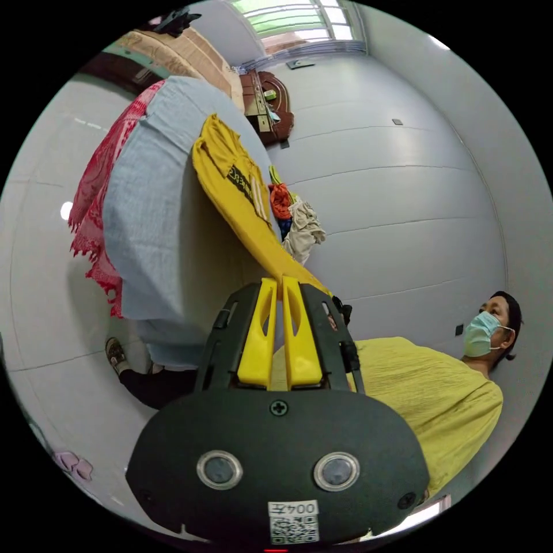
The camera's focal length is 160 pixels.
### How far is it from pixel 139,281 over to pixel 294,166 (m)? A rough figure will do.
around 2.01 m

### How far is it from pixel 148,207 over to pixel 347,252 (m)? A rough figure will do.
around 1.62 m

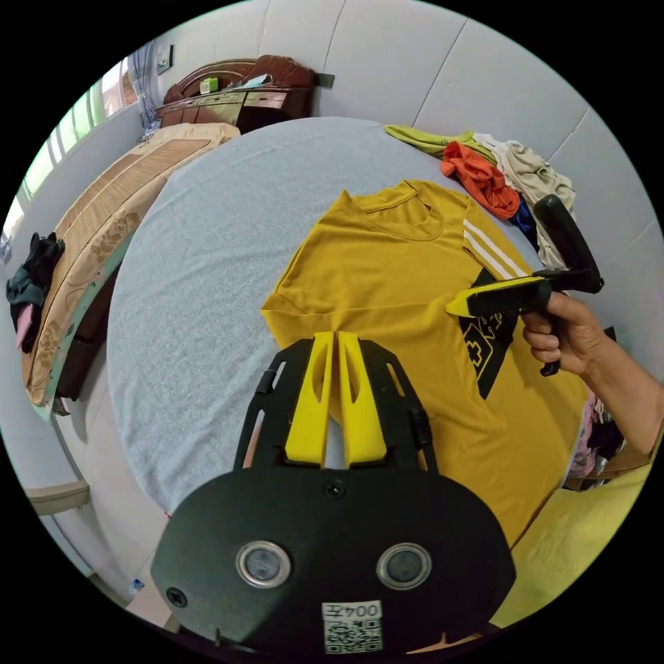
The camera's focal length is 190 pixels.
### How far is it from pixel 317,265 over to pixel 173,250 (m)? A rough figure will do.
around 0.23 m

### How far is it from pixel 356,279 over to pixel 263,315 (m)? A rough figure will do.
around 0.13 m

